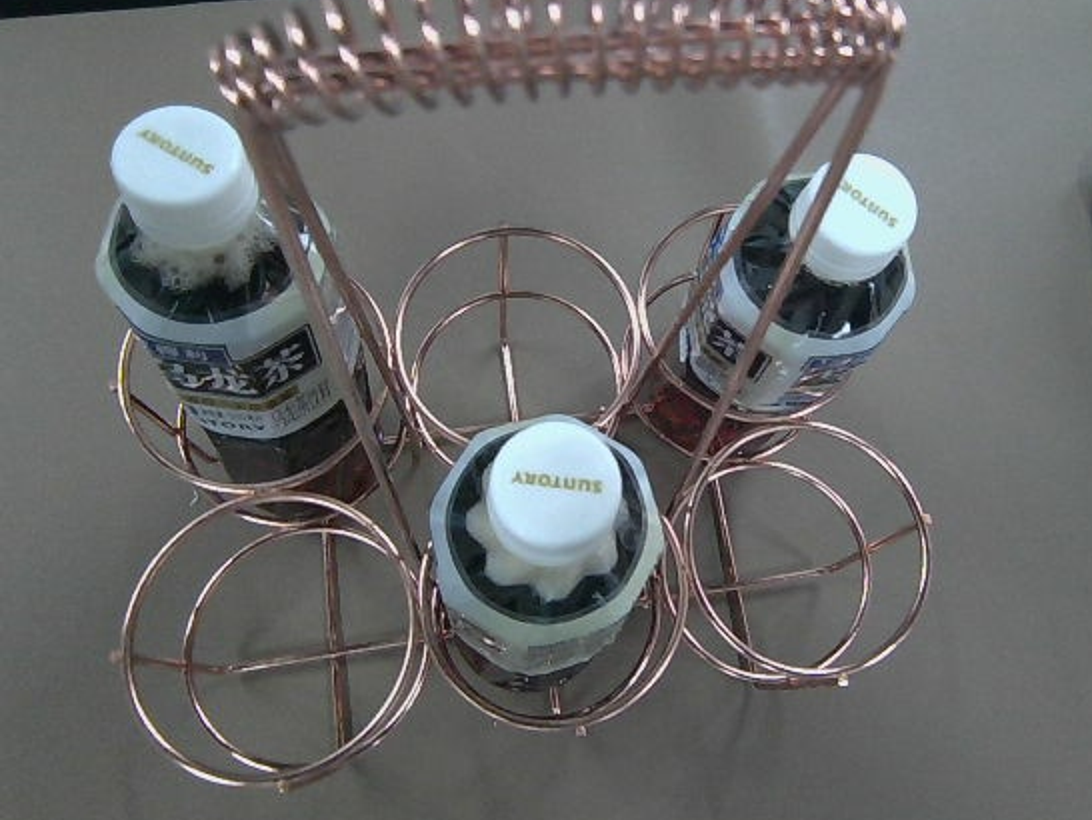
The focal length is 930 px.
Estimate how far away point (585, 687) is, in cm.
40.0
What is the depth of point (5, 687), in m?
0.369
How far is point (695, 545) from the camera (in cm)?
42.8
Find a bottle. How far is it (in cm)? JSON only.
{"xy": [545, 511], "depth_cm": 20.5}
